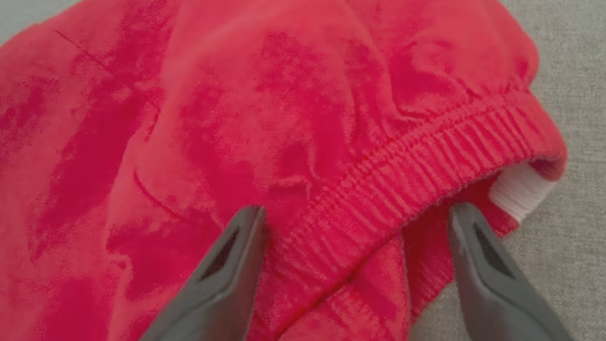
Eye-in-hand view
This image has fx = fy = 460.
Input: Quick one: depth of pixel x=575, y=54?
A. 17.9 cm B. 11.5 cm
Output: A.
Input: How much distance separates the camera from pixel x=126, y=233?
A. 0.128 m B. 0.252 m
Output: A.
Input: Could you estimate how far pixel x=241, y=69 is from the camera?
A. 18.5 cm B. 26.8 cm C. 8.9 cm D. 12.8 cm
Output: D.
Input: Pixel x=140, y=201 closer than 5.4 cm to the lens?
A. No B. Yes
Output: A.
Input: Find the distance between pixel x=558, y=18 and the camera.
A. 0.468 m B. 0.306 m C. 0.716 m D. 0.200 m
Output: D.
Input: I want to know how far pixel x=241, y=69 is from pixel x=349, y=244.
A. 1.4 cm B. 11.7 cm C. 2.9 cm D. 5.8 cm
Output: D.
